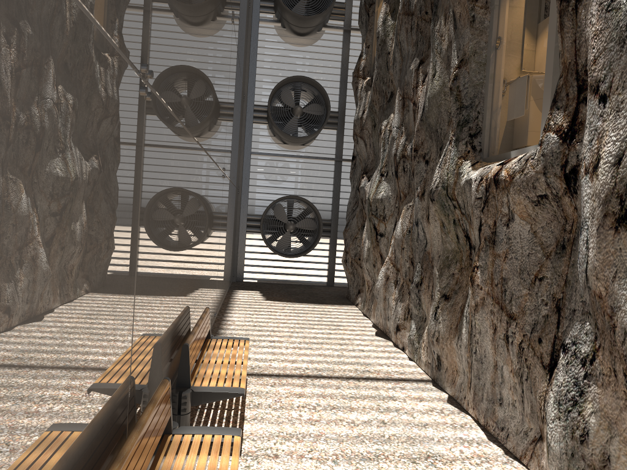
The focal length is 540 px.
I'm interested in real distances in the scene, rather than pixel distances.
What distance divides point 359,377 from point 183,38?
4300 mm

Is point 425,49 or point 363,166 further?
point 363,166

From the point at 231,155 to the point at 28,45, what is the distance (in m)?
9.46

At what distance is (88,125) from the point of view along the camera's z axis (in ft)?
6.51

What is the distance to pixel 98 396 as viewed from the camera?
2.34 meters

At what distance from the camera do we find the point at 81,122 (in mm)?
1903

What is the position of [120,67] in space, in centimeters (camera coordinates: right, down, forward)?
(-84, -73, 236)

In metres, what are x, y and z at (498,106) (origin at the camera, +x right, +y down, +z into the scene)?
(1.91, -1.33, 5.62)

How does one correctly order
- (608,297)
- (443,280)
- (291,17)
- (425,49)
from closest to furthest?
(608,297) → (443,280) → (425,49) → (291,17)

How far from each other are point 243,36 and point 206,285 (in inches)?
294

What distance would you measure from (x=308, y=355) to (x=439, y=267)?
2.20 m

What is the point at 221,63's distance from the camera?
24.0ft

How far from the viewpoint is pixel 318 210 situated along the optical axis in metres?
13.9

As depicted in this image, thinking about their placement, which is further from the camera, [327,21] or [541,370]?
[327,21]

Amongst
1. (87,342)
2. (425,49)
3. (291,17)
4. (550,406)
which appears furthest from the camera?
(291,17)

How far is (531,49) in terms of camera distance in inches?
228

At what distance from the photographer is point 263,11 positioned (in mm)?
14970

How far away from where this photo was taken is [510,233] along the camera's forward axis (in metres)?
4.69

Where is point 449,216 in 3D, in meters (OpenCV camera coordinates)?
(1.54, -0.21, 6.19)

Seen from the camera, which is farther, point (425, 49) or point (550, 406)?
point (425, 49)

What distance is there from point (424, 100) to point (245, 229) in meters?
8.50

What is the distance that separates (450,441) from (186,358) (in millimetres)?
2398

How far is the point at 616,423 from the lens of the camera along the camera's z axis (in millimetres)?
3225
